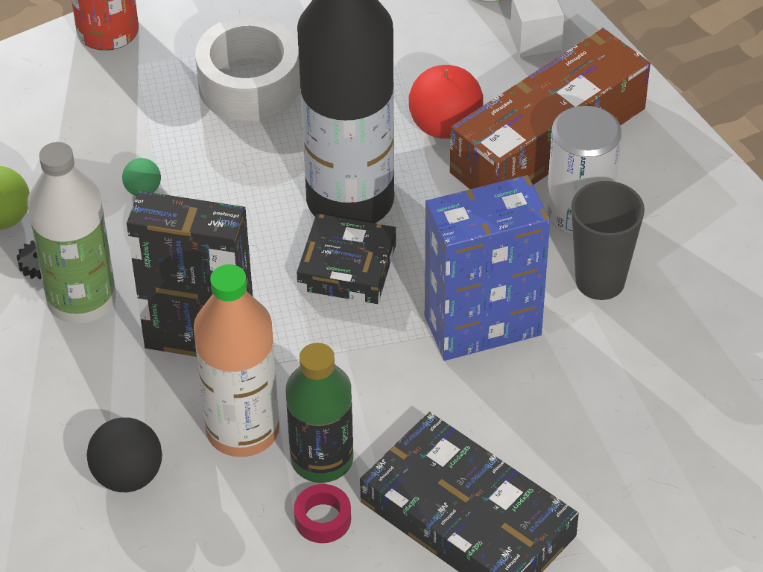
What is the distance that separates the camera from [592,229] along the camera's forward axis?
2145 millimetres

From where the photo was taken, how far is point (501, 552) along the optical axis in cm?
192.8

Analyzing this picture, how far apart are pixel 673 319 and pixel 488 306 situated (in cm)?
19.4

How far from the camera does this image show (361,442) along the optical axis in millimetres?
2050

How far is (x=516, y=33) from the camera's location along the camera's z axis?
2.36 m

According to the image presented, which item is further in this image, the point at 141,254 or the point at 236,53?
the point at 236,53

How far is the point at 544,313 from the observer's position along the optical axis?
2.14 m

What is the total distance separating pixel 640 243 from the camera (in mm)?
2198

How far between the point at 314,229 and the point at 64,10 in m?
1.48

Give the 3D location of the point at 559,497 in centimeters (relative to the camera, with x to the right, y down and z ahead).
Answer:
(15.9, 18.9, 201.0)

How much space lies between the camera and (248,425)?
2.01 meters

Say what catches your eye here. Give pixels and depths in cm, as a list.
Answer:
- ball [141,176]: 221.4 cm

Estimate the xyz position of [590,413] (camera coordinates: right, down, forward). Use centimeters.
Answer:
(19.2, 11.7, 206.8)

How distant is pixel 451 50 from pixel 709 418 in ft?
1.74

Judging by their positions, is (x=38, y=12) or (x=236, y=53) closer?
(x=236, y=53)

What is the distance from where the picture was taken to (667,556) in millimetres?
1969

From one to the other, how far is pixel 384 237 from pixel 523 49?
30.9cm

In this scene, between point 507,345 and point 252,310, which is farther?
point 507,345
